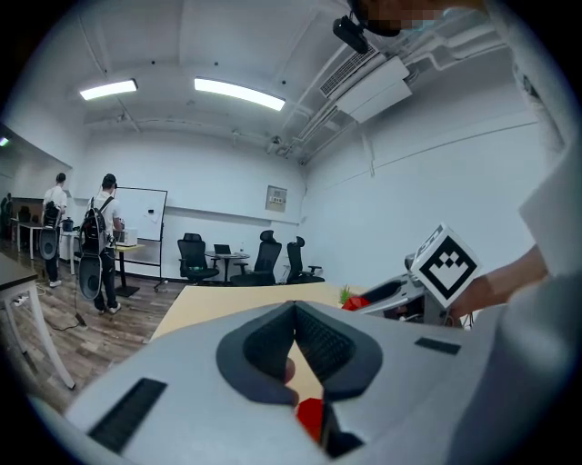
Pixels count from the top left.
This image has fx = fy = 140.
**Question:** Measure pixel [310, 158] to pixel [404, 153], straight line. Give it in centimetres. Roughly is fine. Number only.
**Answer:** 219

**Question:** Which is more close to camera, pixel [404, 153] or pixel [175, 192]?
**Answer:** pixel [404, 153]

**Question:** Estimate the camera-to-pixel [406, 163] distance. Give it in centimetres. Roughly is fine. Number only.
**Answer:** 118

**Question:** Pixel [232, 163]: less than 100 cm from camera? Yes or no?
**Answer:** No

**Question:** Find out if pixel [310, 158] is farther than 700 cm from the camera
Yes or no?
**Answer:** No

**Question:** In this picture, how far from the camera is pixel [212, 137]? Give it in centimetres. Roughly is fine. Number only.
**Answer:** 228

